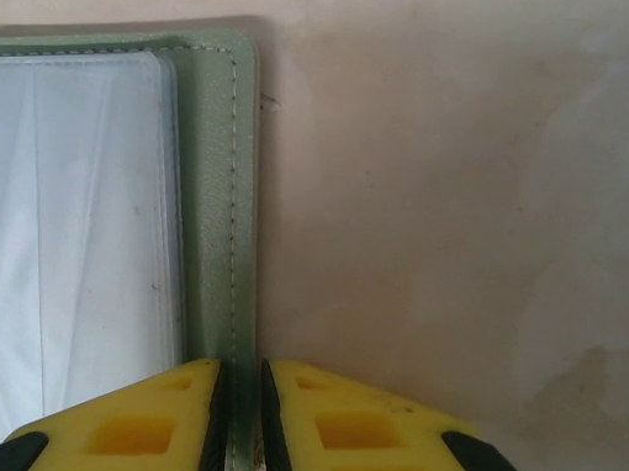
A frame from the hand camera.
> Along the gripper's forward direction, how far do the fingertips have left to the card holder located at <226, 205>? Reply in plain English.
Counting only the direction the gripper points, the card holder located at <226, 205> is ahead of the jaw tips by 8 mm.
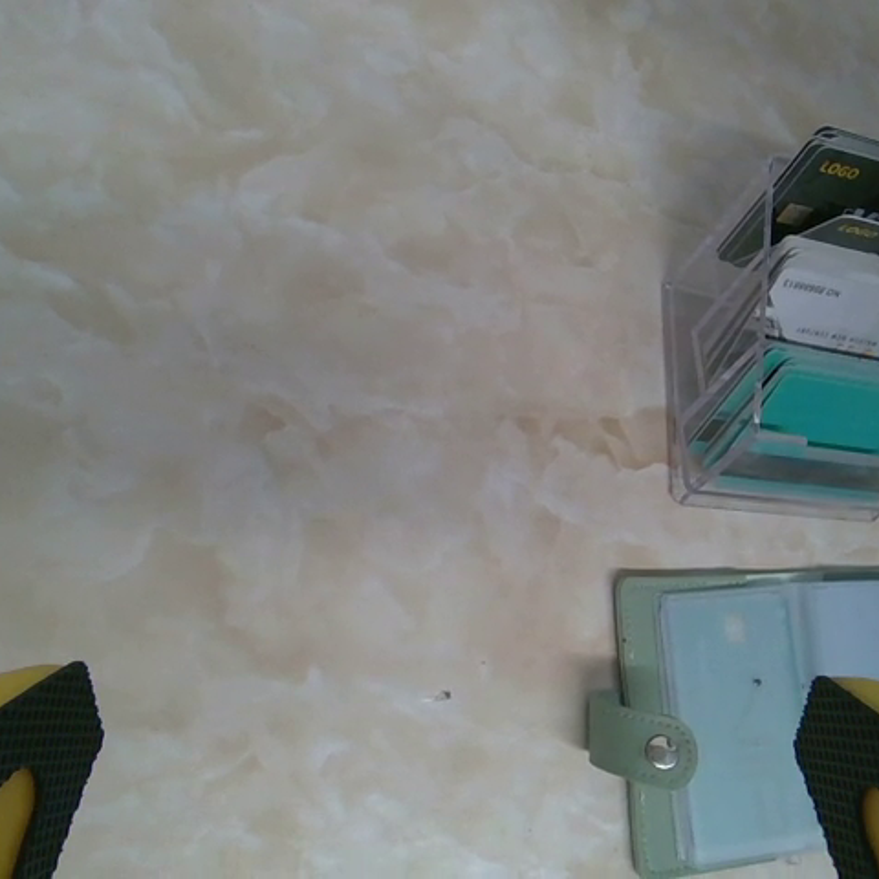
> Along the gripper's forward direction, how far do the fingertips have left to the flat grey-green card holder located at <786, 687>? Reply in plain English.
Counting only the direction the gripper points, the flat grey-green card holder located at <786, 687> is ahead of the jaw tips by 139 mm.
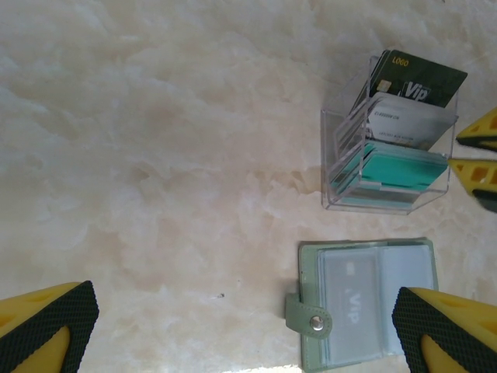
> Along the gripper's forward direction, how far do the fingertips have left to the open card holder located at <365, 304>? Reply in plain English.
Counting only the direction the gripper points, the open card holder located at <365, 304> is ahead of the jaw tips by 130 mm.
